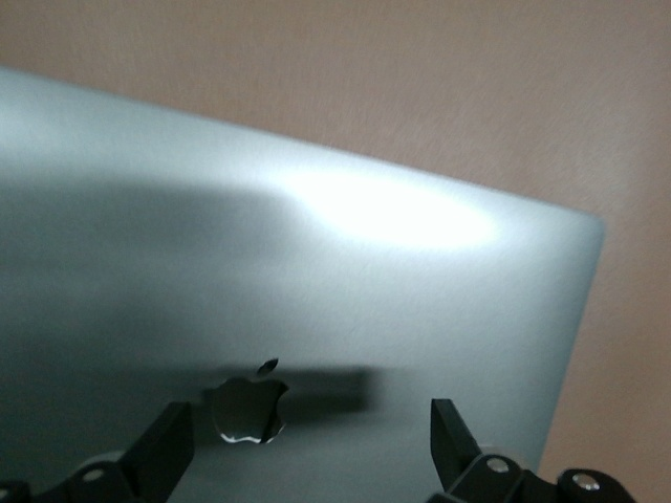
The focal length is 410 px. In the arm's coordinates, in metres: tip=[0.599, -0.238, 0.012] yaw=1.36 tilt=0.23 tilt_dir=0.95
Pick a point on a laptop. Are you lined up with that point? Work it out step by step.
Laptop: at (185, 252)
Spot straight below the gripper: (309, 396)
Gap right in the image ≈ -0.047 m
Gap up in the image ≈ 0.065 m
Image right, in the arm's axes = (cos(yaw), sin(yaw)) = (cos(1.36), sin(1.36)) = (0.209, 0.978)
Image up, in the arm's axes = (-sin(yaw), cos(yaw)) = (-0.978, 0.209)
Move = gap right × image right + gap up × image up = -0.047 × (0.209, 0.978) + 0.065 × (-0.978, 0.209) = (-0.073, -0.032) m
Target = tip + move = (0.599, -0.238) + (-0.073, -0.032) = (0.526, -0.270) m
Distance to move = √((-0.073)² + (-0.032)²) = 0.080 m
Lined up (within 0.02 m)? 0.080 ≥ 0.02, so no
